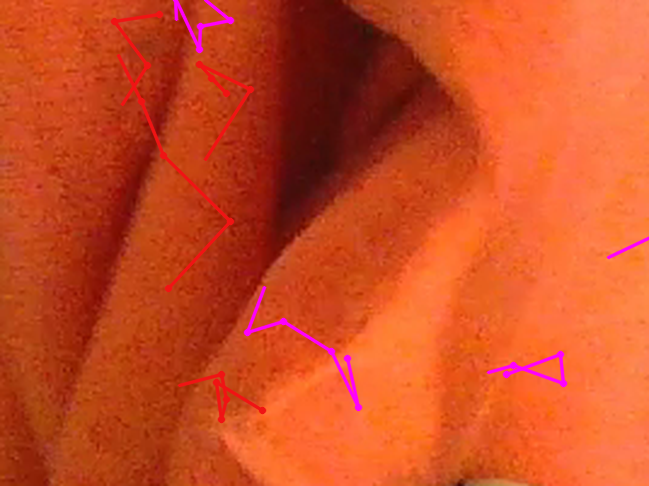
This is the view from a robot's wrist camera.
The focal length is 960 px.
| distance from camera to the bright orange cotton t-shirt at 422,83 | 88 millimeters |
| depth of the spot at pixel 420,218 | 82 millimeters |
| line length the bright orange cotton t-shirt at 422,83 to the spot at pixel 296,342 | 26 millimeters |
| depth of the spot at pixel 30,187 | 86 millimeters |
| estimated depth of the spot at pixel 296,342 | 80 millimeters |
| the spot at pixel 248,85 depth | 86 millimeters |
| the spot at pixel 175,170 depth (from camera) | 86 millimeters |
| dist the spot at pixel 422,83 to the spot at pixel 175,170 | 24 millimeters |
